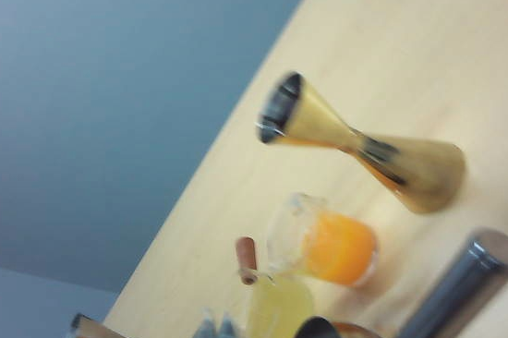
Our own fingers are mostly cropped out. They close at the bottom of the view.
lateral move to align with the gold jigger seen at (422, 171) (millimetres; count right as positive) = +107
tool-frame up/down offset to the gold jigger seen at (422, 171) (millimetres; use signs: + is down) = +57
